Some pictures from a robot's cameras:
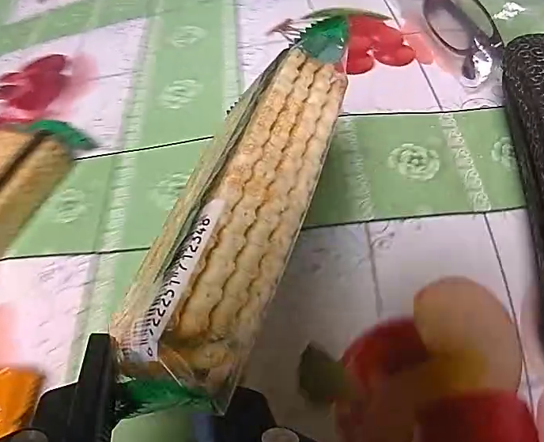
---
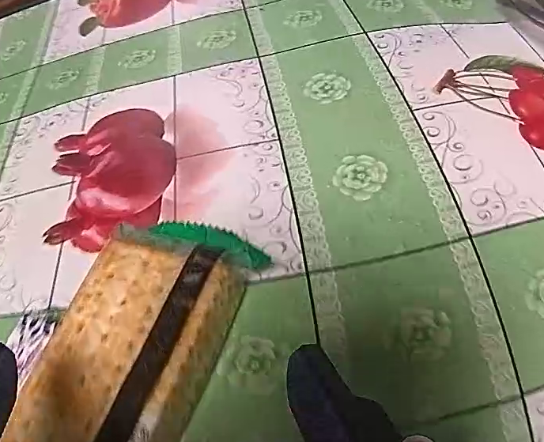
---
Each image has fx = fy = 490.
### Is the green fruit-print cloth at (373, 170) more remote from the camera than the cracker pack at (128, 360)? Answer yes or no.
Yes

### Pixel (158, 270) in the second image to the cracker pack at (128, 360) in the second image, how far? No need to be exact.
0.03 metres

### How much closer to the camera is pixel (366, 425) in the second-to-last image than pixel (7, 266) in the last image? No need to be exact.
0.05 metres

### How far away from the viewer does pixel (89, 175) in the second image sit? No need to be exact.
0.21 metres

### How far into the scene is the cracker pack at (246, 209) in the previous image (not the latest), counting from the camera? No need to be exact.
0.11 metres

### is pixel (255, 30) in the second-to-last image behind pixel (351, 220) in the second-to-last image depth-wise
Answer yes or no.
Yes

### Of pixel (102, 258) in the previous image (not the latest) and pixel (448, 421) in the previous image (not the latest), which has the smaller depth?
Pixel (448, 421) in the previous image (not the latest)

